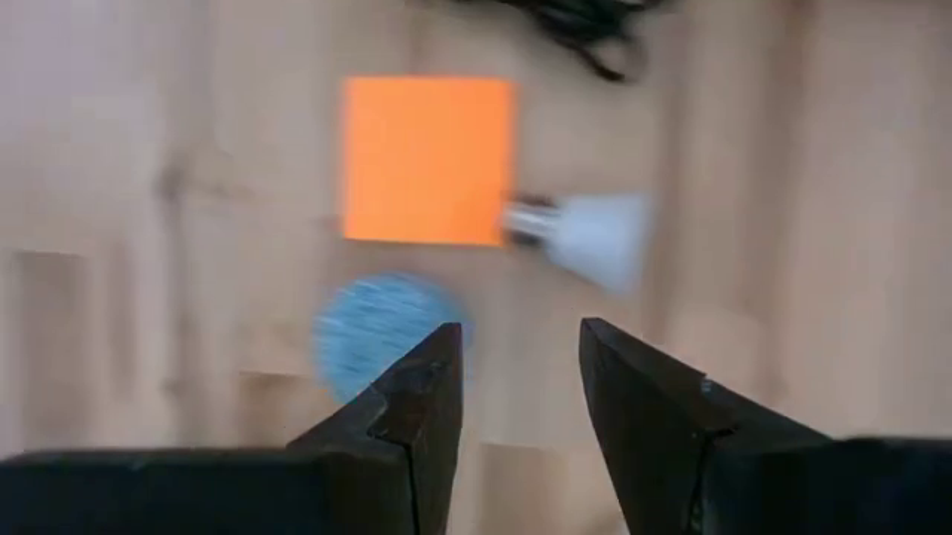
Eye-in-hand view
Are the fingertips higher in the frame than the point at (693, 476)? yep
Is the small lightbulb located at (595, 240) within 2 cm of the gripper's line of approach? nope
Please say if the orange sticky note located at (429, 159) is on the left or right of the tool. left
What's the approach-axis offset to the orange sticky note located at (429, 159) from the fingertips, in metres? about 0.130 m
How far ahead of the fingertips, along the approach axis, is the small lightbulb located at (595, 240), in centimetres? about 8.3 cm
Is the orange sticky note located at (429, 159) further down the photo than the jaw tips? nope
